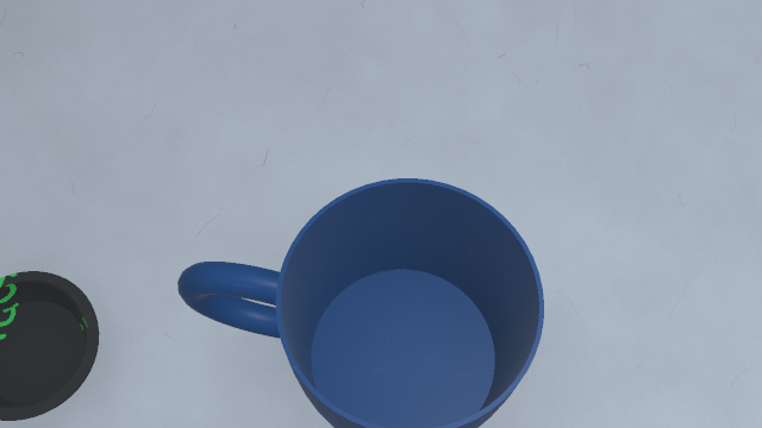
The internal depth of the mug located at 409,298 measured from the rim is 6 centimeters.
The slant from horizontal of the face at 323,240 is 89 degrees.
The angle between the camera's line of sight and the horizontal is 66 degrees.
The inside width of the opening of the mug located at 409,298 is 7 centimeters.
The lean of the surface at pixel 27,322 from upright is 90 degrees.
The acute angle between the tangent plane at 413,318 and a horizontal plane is 0 degrees.
